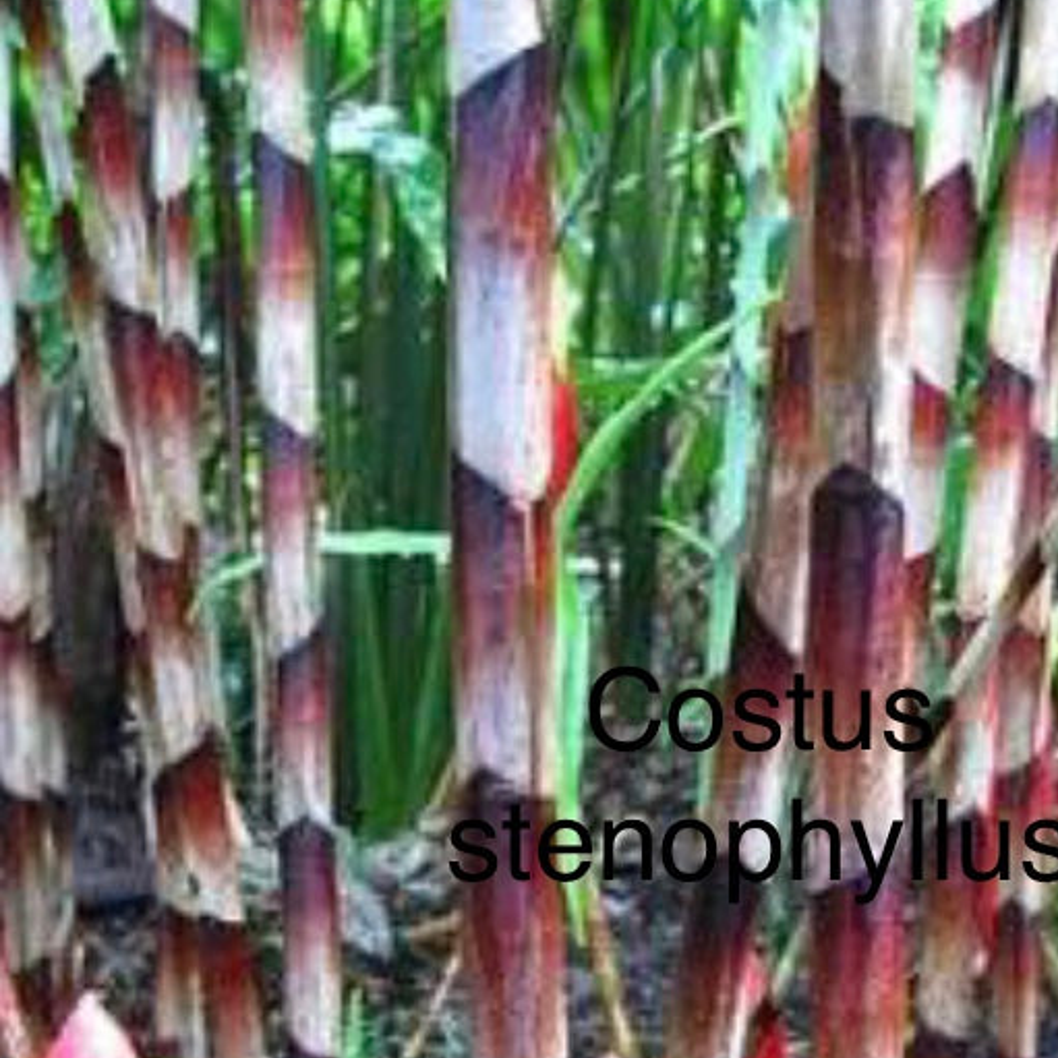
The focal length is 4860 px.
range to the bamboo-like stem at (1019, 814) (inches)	54.6
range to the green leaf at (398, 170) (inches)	64.9
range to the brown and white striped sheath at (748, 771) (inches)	42.7
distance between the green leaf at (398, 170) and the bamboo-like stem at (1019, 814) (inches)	15.6
